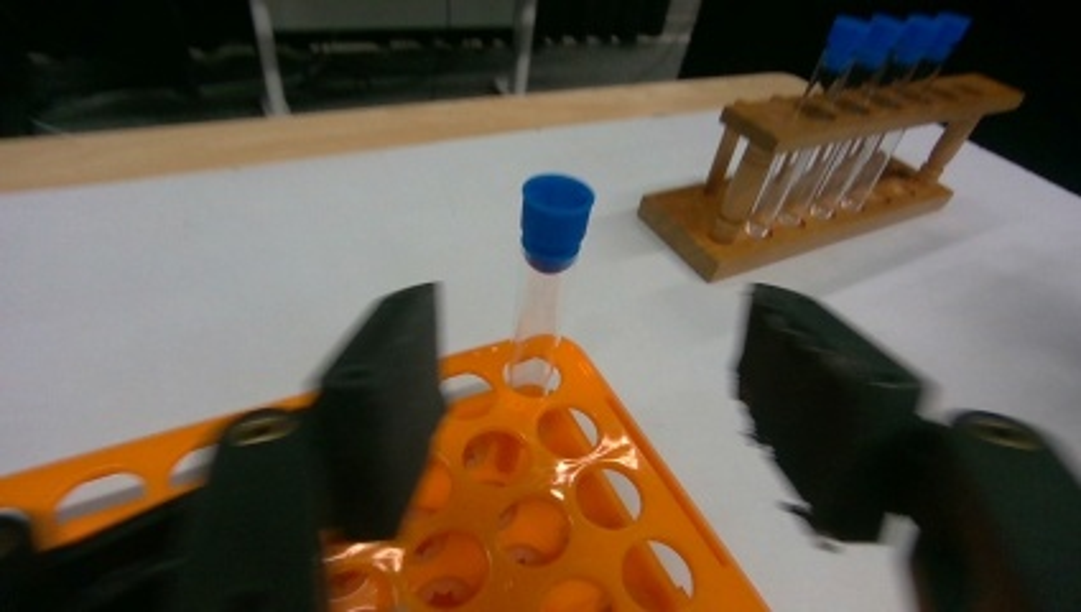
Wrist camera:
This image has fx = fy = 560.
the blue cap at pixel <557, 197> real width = 14 mm
